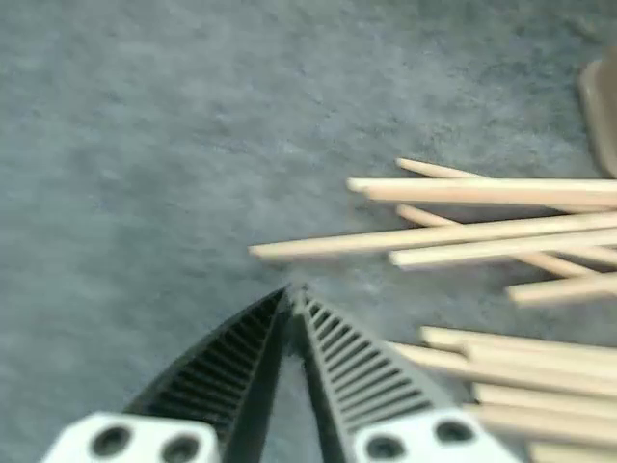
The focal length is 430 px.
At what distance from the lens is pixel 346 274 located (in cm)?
17.5

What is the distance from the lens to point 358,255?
17.7 cm

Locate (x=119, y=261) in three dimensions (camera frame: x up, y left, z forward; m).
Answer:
(-0.012, 0.083, 0.191)

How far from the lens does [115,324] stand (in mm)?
179

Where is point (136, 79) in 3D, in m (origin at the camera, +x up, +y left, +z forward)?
(0.083, 0.092, 0.235)

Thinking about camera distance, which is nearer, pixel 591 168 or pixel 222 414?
pixel 222 414

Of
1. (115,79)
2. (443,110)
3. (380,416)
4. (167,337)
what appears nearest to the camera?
(380,416)

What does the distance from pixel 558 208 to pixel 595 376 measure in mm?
62

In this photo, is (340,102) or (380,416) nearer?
(380,416)

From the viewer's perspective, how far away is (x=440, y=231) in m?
0.172

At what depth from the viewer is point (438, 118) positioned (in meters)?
0.199

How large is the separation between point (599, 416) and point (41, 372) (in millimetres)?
204

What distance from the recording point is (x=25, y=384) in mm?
174

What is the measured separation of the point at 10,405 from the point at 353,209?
158 millimetres

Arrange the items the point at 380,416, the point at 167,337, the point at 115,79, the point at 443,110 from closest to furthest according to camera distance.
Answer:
the point at 380,416, the point at 167,337, the point at 443,110, the point at 115,79

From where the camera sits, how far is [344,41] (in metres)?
0.226

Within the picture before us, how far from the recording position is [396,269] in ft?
0.566

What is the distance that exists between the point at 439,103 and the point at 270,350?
5.76 inches

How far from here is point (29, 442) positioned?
0.164 metres

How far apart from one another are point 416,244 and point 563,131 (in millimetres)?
84

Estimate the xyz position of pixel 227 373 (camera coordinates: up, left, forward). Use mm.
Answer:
(-30, 18, 95)

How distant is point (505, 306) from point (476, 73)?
0.367 feet

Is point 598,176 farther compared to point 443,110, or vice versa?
point 443,110
